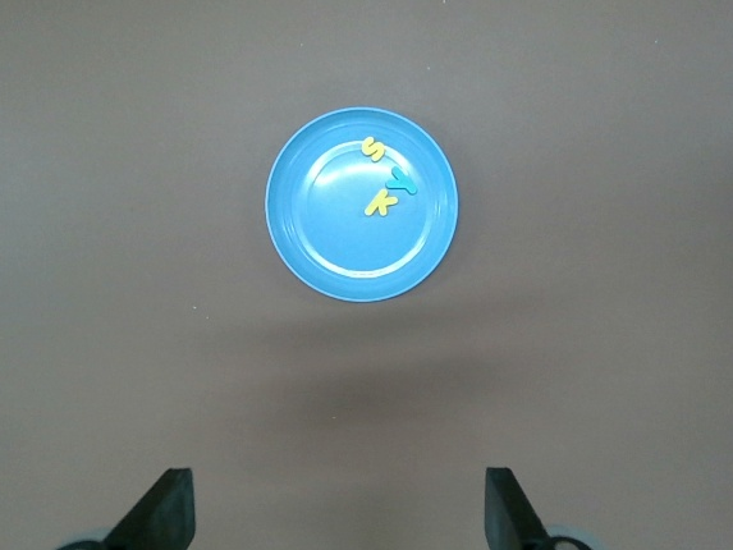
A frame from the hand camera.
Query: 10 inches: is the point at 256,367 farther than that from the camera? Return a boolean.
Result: True
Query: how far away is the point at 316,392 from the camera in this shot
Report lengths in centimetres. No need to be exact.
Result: 56 centimetres
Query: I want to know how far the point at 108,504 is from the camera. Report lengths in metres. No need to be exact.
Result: 0.59 metres
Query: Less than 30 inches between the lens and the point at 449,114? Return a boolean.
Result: True
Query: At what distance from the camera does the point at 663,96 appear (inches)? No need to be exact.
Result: 20 inches
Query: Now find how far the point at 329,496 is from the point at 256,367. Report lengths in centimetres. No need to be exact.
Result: 18 centimetres
